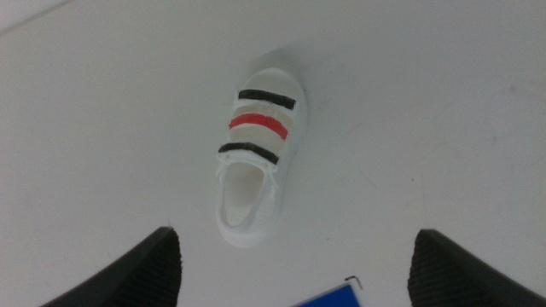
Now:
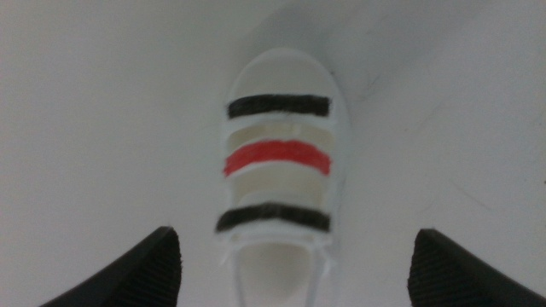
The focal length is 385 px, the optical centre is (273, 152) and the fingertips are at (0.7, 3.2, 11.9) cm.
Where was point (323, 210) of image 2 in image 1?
[276, 154]
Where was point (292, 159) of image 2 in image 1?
[267, 126]
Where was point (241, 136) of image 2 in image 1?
[243, 109]
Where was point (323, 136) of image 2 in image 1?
[288, 120]
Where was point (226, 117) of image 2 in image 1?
[237, 97]
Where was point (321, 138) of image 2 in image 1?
[286, 121]
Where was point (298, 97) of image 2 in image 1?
[278, 96]
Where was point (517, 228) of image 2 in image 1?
[389, 201]
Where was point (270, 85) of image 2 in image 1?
[265, 86]
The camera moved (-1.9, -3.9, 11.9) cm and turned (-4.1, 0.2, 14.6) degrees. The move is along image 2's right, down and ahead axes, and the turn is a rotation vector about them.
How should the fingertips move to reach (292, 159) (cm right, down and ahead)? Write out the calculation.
Match in image 1: (267, 126)
Lens distortion: small
Without the rotation = (267, 126) rotated by (4.1, -0.2, -14.6) degrees = (256, 101)
Shift in y = 101 - 159 = -58 px
Pixels from centre = 101 - 152 = -51 px
Depth = (focal length · move down - pixels from centre · move ahead) / shift = (385 · (-3.9) - (-51) · 11.9) / (-58) = (-1501.5 - (-606.9)) / (-58) = -894.6 / (-58) = 15.4 cm
Right of the camera = (x - centre x) · depth / focal length = (292 - 273) · 15.4 / 385 = 0.8 cm
Down from the camera = (y - centre y) · depth / focal length = (159 - 152) · 15.4 / 385 = 0.3 cm
Offset = (right, down, depth) - fingertips = (0.8, 0.3, 15.4) - (0.7, 3.2, 11.9) = (0.1, -2.9, 3.5) cm
If I closed now, would that point be between the fingertips? no
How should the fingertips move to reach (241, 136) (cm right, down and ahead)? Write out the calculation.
Match in image 1: (243, 109)
Lens distortion: small
Without the rotation = (243, 109) rotated by (4.1, -0.2, -14.6) degrees = (228, 90)
Shift in y = 90 - 136 = -46 px
Pixels from centre = 90 - 152 = -62 px
Depth = (focal length · move down - pixels from centre · move ahead) / shift = (385 · (-3.9) - (-62) · 11.9) / (-46) = (-1501.5 - (-737.8)) / (-46) = -763.7 / (-46) = 16.6 cm
Right of the camera = (x - centre x) · depth / focal length = (241 - 273) · 16.6 / 385 = -1.4 cm
Down from the camera = (y - centre y) · depth / focal length = (136 - 152) · 16.6 / 385 = -0.7 cm
Offset = (right, down, depth) - fingertips = (-1.4, -0.7, 16.6) - (0.7, 3.2, 11.9) = (-2.1, -3.9, 4.7) cm
If I closed now, would that point be between the fingertips? no
